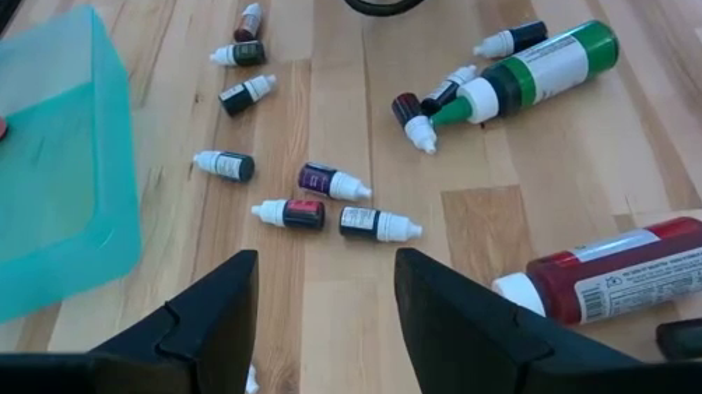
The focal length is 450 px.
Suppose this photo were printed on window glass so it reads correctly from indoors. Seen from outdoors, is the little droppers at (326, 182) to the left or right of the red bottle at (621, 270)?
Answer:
right
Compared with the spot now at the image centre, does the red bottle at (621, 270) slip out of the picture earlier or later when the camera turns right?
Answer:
later
